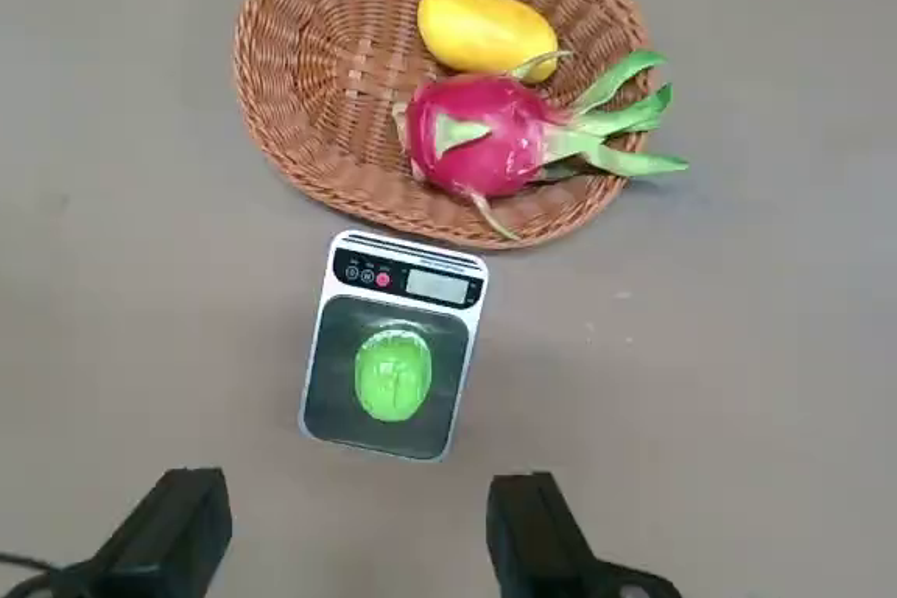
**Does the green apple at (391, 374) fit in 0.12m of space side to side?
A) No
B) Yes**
B

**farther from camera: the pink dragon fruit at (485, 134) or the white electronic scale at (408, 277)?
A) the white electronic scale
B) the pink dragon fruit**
A

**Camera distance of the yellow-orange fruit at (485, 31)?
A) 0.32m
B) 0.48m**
B

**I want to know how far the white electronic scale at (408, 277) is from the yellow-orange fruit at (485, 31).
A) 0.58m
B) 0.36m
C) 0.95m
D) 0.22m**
D

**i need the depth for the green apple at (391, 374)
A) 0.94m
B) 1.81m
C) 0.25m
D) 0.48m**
D

